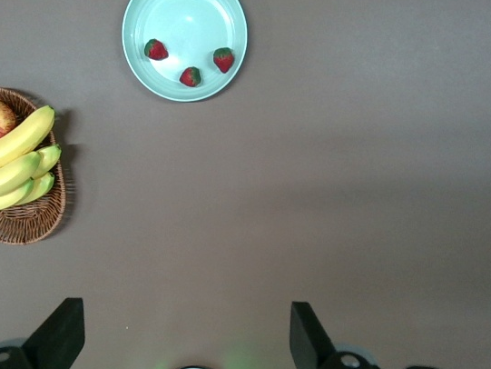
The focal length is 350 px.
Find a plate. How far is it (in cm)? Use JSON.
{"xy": [183, 7], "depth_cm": 56.2}
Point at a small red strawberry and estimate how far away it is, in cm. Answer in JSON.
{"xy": [223, 59], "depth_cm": 55.1}
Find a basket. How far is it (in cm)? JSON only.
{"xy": [24, 224], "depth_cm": 65.1}
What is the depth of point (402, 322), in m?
0.699
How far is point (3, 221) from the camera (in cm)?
65.0
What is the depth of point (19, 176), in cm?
53.9
